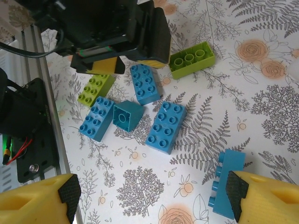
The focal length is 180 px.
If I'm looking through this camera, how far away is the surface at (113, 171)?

about 9.9 in

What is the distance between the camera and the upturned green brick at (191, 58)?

about 10.6 in

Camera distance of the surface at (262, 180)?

about 3.1 in

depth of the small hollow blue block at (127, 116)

about 10.2 in

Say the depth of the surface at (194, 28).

about 12.1 in

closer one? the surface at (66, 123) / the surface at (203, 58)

the surface at (203, 58)

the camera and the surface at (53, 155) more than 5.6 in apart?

yes

